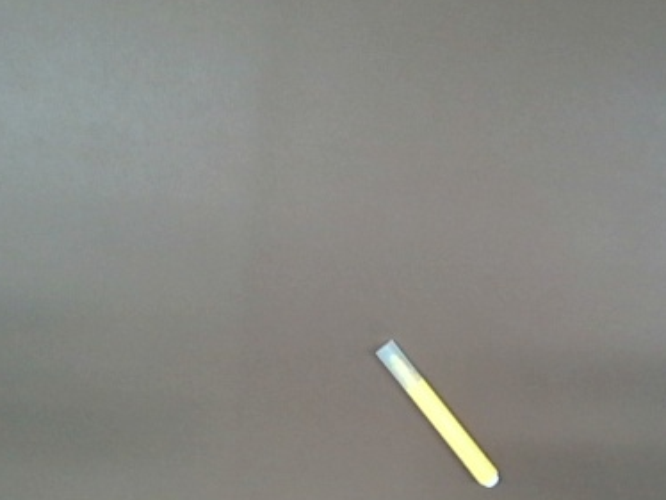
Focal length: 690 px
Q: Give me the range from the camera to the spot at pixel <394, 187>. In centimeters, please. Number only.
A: 48.6
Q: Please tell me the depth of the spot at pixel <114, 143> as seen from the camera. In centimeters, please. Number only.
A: 50.4
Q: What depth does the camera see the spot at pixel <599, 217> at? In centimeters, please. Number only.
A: 47.3
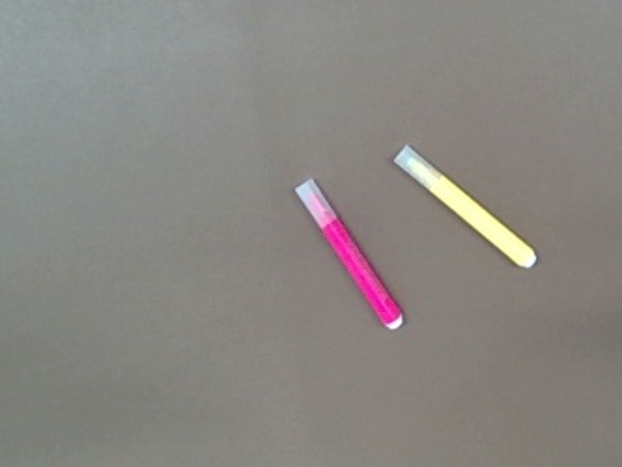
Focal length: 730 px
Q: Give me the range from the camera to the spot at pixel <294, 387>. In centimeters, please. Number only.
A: 58.9
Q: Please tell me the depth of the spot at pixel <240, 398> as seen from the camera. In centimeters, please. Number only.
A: 59.8
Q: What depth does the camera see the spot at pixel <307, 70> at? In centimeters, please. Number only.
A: 53.6
